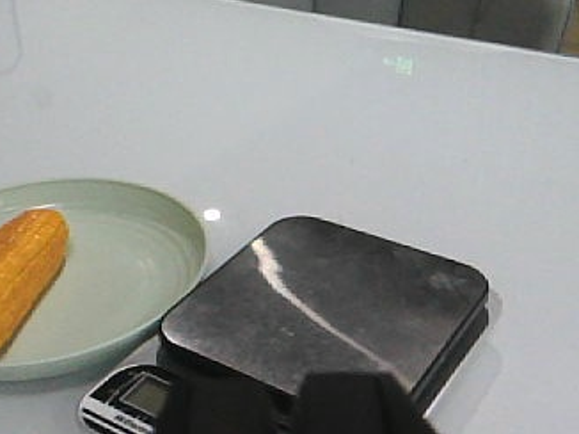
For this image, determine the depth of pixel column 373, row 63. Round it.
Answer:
87 centimeters
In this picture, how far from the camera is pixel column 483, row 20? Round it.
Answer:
114 centimeters
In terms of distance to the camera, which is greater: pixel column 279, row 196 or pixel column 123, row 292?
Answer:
pixel column 279, row 196
